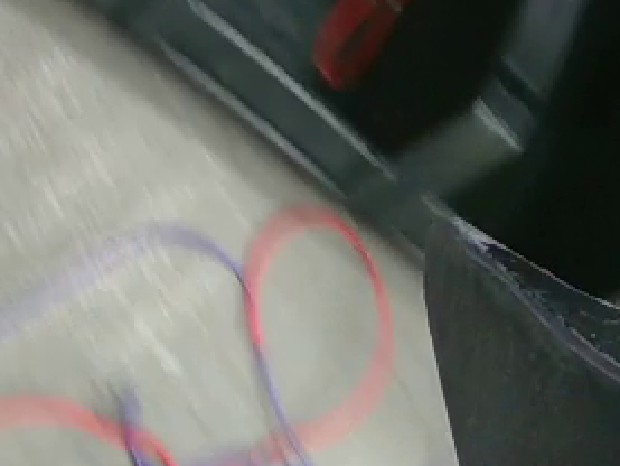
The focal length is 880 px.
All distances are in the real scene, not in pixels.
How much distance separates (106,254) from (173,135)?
50mm

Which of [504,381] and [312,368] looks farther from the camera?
[312,368]

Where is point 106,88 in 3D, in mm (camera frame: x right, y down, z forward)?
(-72, -51, 300)

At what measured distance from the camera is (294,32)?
13.62 inches

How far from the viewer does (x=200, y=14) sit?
27.1 cm

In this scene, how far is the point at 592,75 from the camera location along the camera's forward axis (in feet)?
1.482

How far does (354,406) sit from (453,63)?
0.150 m

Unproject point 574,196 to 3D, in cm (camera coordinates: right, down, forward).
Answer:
(12.0, -1.8, 42.2)

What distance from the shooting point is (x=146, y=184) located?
1.030ft

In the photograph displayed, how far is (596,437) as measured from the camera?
0.297 ft

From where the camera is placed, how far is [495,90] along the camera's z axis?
0.308m

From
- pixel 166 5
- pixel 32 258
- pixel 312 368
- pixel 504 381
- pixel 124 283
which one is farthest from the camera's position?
pixel 312 368

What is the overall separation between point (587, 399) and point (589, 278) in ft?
1.042

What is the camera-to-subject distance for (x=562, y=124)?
445 millimetres

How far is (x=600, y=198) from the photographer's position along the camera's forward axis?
1.352ft

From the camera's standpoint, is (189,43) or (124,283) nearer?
(189,43)

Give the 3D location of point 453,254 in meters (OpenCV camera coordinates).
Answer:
(0.021, 0.003, 0.136)

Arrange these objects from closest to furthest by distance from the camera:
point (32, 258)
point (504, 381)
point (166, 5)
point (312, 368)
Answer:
point (504, 381)
point (166, 5)
point (32, 258)
point (312, 368)

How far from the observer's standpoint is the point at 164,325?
324 mm

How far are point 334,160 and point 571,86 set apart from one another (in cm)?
18.5

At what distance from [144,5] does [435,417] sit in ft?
0.783

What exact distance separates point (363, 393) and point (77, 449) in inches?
5.15

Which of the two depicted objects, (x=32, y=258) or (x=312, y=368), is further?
(x=312, y=368)
